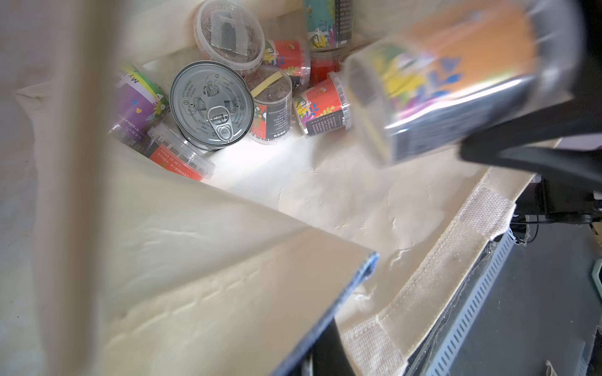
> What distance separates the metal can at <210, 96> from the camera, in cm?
19.8 cm
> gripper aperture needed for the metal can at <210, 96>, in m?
0.073 m
